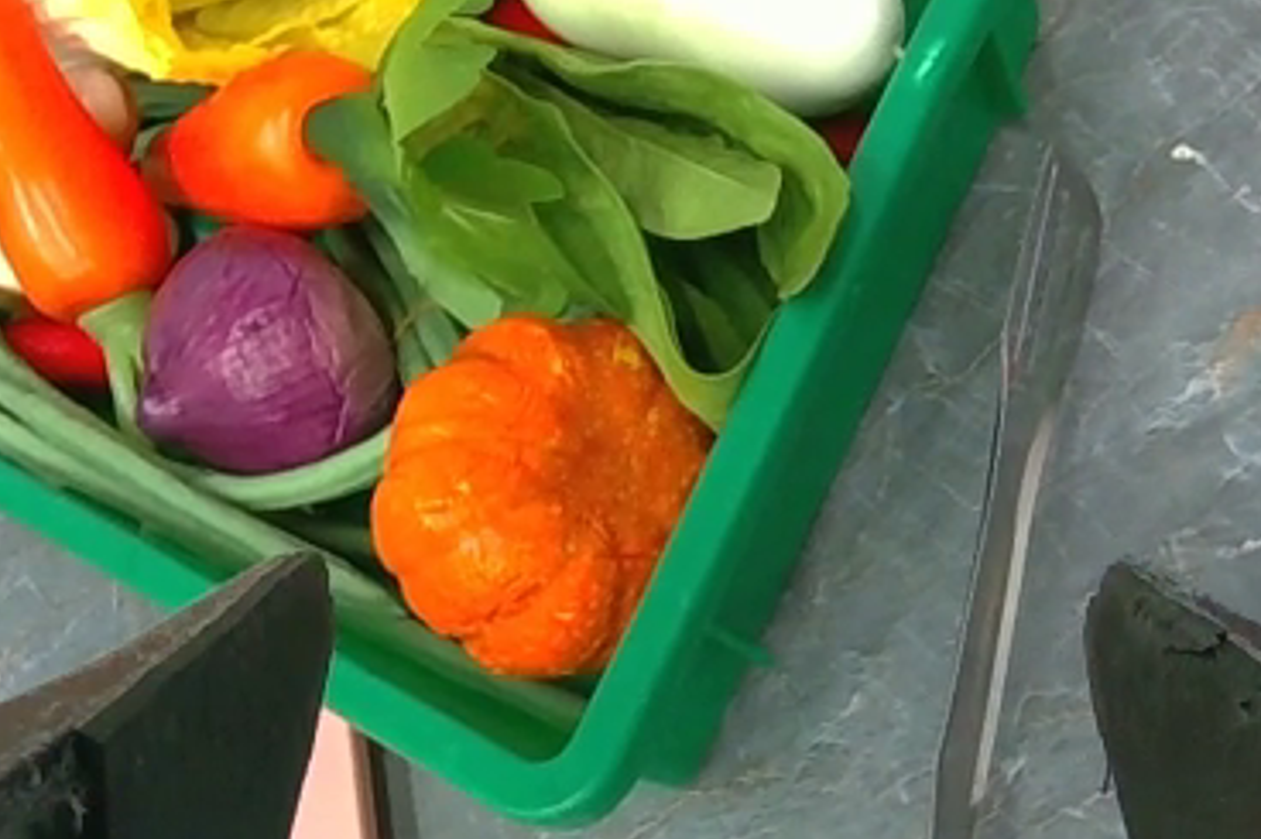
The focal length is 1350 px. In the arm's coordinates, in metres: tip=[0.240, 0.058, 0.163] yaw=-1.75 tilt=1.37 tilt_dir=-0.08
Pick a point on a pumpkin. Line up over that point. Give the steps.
Pumpkin: pixel (546, 453)
Spot straight below the gripper: (1025, 820)
Offset right in the picture: about -0.072 m
Offset up in the picture: about 0.066 m
Picture right, in the arm's axes = (cos(yaw), sin(yaw)) = (cos(-1.75), sin(-1.75)) = (-0.178, -0.984)
Picture up, in the arm's axes = (-sin(yaw), cos(yaw)) = (0.984, -0.178)
Move = offset right * picture right + offset up * picture up = -0.072 * (-0.178, -0.984) + 0.066 * (0.984, -0.178) = (0.078, 0.059) m
Goal = tip + move = (0.240, 0.058) + (0.078, 0.059) = (0.318, 0.117) m
Distance to move = sqrt(0.078^2 + 0.059^2) = 0.098 m
Lined up to begin with (within 0.02 m)? 0.098 >= 0.02, so no
